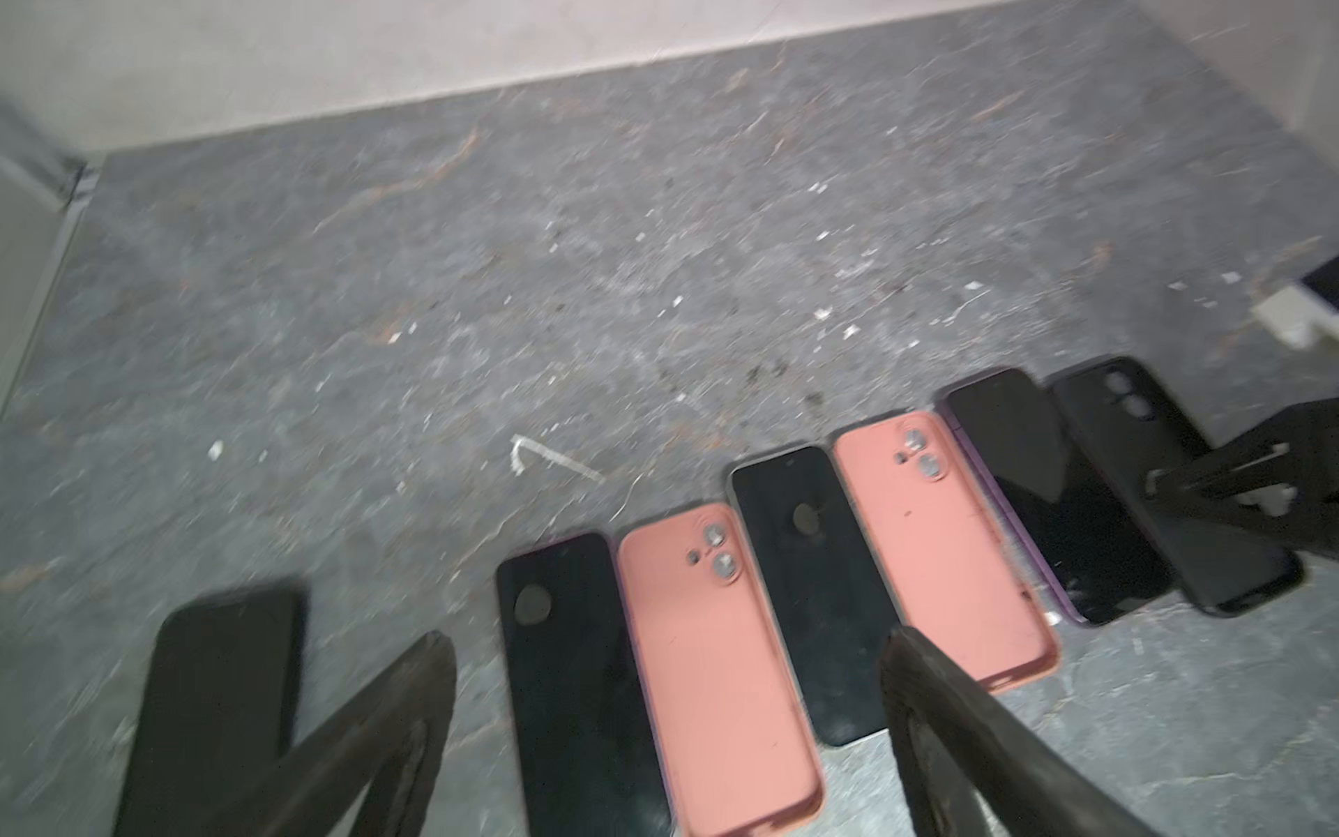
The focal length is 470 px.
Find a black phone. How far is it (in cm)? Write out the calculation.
Position in the image: (830, 597)
Opposite edges: (773, 611), (881, 572)
Span in the image = √((881 − 773)² + (611 − 572)²) = 115 px
Actual span ≈ 6.7 cm
Depth = focal length × actual span ÷ span in the image = 470 × 6.7 ÷ 115 = 27.4 cm
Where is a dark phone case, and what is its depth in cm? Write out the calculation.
Position in the image: (225, 667)
Opposite edges: (143, 696), (291, 729)
Span in the image = √((291 − 143)² + (729 − 696)²) = 152 px
Actual span ≈ 8.1 cm
Depth = focal length × actual span ÷ span in the image = 470 × 8.1 ÷ 152 = 25.0 cm
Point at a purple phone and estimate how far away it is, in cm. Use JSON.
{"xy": [1104, 570], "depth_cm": 28.1}
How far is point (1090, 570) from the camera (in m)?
0.28
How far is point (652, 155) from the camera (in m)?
0.44
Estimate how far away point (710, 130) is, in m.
0.45
